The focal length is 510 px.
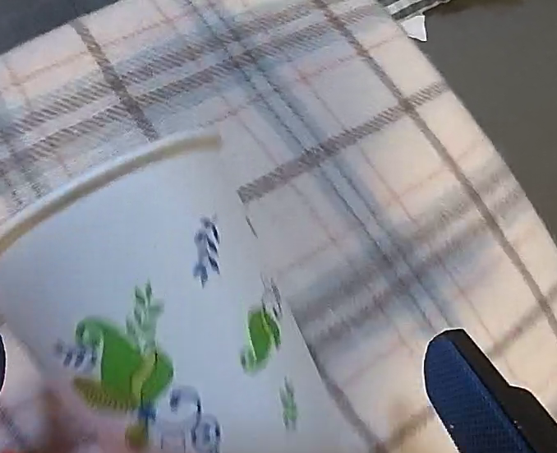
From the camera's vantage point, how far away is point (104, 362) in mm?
88

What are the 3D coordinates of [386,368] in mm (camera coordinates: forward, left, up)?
(163, -37, -48)

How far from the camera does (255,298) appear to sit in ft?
0.34

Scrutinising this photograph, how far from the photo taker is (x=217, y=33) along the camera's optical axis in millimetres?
178

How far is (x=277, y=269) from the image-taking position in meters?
0.16

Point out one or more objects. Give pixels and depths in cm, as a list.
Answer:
- white paper cup (168,336): 8.9 cm
- plaid-covered table (390,156): 18.3 cm

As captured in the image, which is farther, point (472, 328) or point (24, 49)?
point (472, 328)

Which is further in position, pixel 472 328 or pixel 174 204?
pixel 472 328

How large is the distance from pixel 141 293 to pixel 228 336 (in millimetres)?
19

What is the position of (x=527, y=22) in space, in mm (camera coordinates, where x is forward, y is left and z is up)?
(522, -306, 234)

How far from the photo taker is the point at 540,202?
46.5 cm

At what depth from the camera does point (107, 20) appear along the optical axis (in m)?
0.17

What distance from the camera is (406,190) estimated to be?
18.2 centimetres

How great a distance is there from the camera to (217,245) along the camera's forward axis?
98 millimetres

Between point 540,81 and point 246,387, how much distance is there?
54.3cm

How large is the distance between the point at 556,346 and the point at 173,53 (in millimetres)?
191

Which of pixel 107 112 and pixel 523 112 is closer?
pixel 107 112

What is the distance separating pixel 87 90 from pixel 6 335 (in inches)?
3.34
